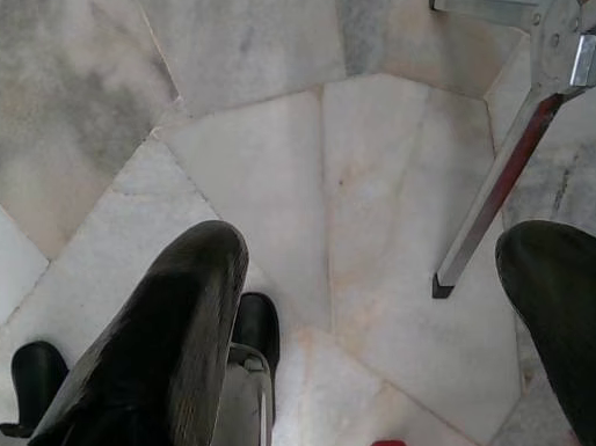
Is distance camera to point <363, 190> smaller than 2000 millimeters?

yes

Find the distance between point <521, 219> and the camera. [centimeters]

64.5 centimeters

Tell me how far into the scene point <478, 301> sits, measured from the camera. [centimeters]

63.6 centimeters

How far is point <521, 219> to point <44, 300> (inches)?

26.1 inches

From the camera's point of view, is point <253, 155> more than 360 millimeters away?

yes

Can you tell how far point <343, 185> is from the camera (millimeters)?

642 millimeters

